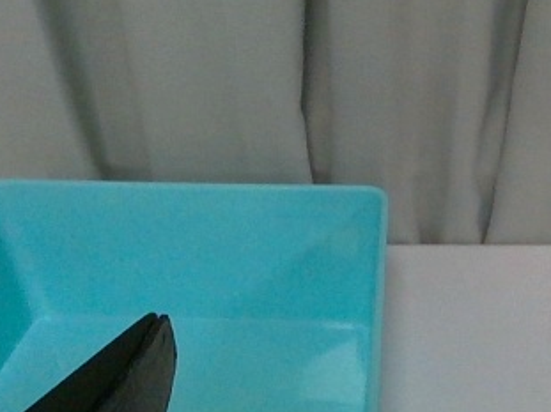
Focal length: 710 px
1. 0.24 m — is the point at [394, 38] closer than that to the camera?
no
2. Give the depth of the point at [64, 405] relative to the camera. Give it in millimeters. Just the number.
83
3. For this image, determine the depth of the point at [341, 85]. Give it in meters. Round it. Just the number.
0.44
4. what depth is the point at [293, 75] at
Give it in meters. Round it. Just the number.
0.44
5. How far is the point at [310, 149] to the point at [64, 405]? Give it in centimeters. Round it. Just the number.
41
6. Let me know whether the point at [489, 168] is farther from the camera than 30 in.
no
